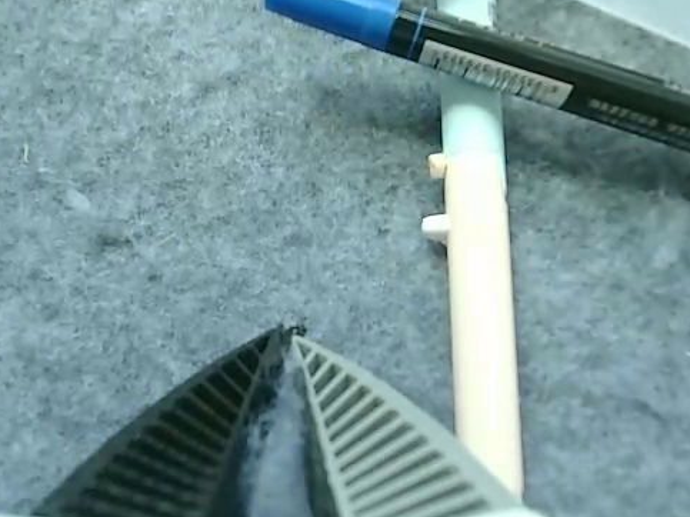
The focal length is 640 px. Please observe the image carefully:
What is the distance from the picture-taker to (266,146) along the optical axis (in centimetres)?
14.5

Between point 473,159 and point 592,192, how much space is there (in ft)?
0.089

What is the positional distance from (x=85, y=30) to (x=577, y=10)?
0.370 feet

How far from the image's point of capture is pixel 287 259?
142 mm

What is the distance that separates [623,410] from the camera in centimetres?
13.2

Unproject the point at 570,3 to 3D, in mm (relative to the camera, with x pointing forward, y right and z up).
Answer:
(140, 48, 54)

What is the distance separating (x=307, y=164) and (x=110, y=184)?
1.84 inches

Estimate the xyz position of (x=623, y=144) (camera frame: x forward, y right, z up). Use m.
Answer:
(0.137, 0.057, 0.023)

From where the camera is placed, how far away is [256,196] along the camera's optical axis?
0.144 metres

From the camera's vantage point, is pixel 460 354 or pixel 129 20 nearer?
pixel 460 354

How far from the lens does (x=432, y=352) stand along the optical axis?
0.449 feet

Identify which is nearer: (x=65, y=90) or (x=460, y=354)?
(x=460, y=354)

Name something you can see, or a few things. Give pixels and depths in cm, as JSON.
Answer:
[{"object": "blue marker", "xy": [519, 74], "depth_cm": 12.2}]

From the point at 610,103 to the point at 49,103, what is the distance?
0.124 meters

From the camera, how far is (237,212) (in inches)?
5.66

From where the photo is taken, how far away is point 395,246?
140mm

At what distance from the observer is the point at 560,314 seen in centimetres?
13.5
